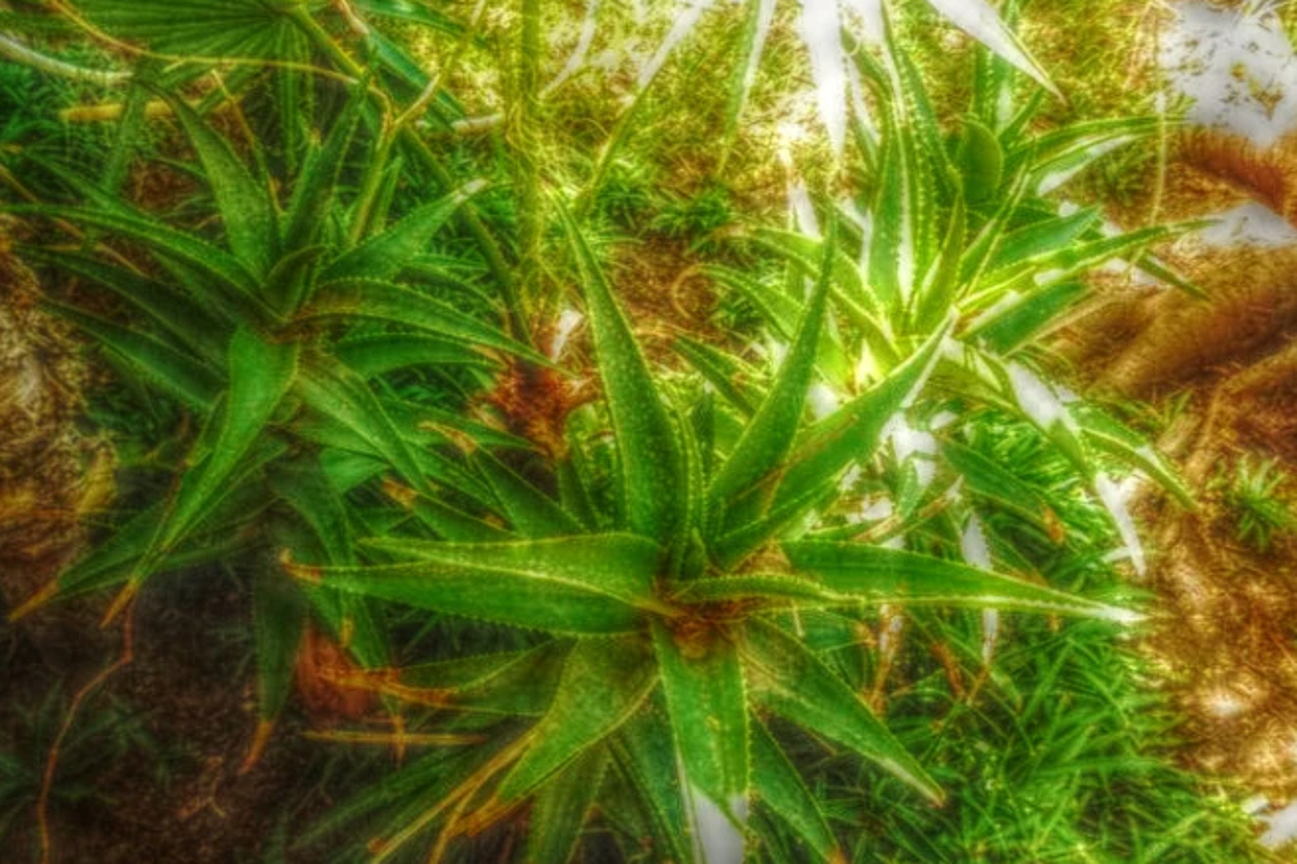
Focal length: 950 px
### Please report how much more distance separates the camera from the spot at (709,532) than from the green aloe leaf located at (514,579). I need it in millimeters. Roughly is fine.
118 millimetres

### Can you tell how far the spot at (487,599) is from the camera (millimeters)? Roughly is fine.
600 millimetres

### Estimate how far from the lens the rosette of leaves located at (660,617) is. I need it in millimeters. Roughly is fine.
674 millimetres

